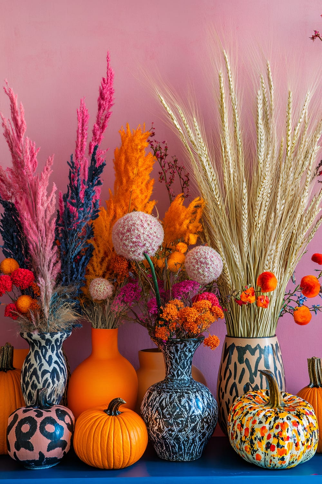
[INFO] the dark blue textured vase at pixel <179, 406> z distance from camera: 115 centimetres
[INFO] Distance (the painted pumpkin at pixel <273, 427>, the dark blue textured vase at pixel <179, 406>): 19 centimetres
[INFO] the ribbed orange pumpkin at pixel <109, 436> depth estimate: 112 centimetres
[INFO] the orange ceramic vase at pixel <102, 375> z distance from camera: 126 centimetres
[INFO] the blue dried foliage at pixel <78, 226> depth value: 124 centimetres
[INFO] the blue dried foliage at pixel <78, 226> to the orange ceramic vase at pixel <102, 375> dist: 33 centimetres
